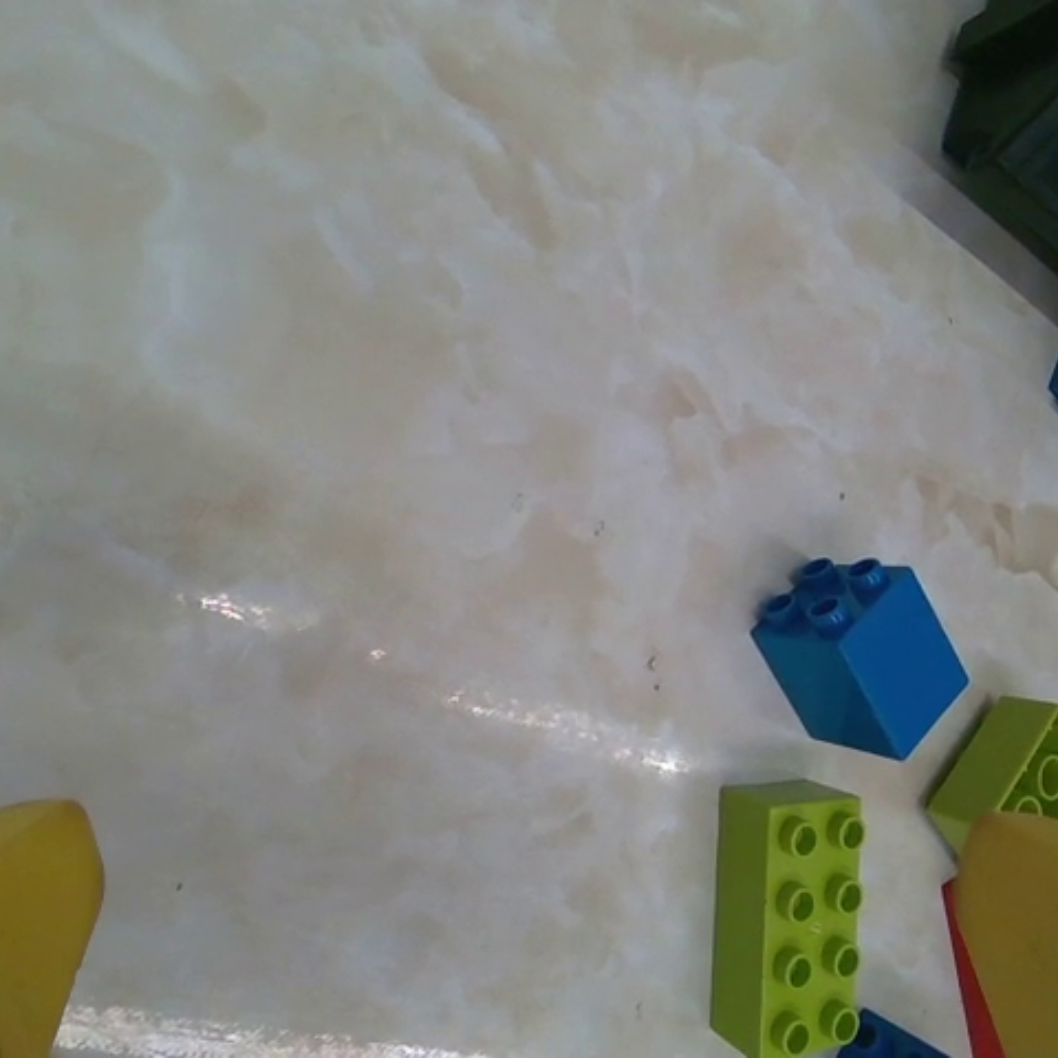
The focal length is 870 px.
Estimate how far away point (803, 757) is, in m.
0.24
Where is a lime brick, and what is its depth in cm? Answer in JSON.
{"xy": [787, 836], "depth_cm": 21.2}
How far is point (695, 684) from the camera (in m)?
0.23
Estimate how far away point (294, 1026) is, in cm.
17.9
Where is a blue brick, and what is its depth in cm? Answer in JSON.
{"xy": [856, 649], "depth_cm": 20.9}
